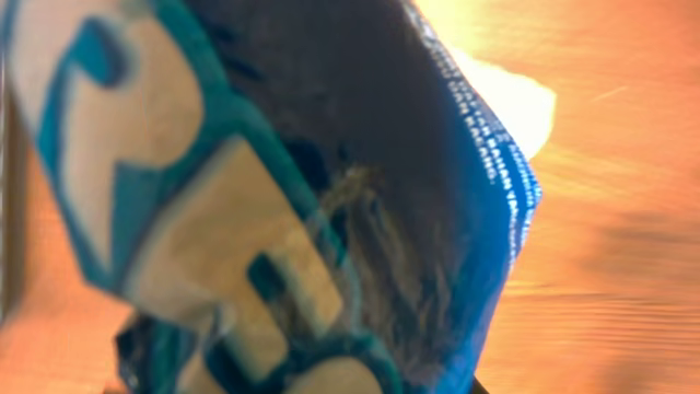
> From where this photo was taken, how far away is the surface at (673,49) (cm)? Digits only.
40.8
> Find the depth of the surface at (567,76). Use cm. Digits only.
39.7
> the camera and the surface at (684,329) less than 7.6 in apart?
No
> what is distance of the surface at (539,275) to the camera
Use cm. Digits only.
43.8
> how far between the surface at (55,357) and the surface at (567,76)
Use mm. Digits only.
642
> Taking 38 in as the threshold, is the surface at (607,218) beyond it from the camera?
No
